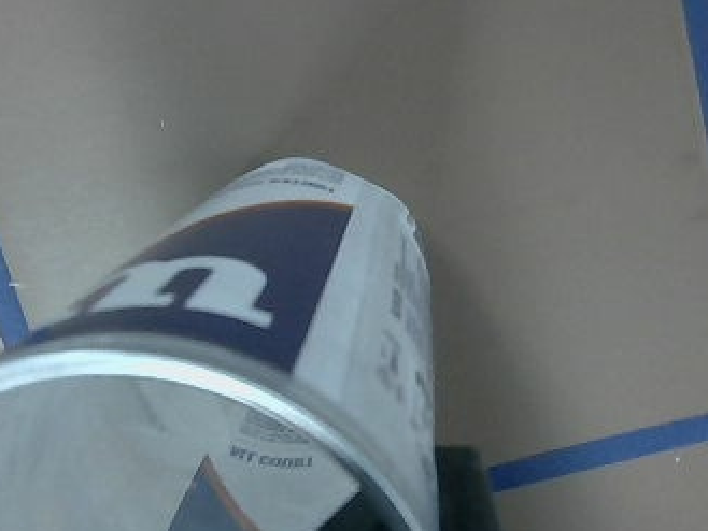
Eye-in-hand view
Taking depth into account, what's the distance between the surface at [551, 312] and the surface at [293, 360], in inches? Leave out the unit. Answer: 8.2
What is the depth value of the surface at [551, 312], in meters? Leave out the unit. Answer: 0.338
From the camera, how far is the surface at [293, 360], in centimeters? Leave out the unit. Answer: 14.4
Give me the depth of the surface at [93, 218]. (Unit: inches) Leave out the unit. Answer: 12.9
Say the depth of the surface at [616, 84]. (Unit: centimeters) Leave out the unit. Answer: 32.2
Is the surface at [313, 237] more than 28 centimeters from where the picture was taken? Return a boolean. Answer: false
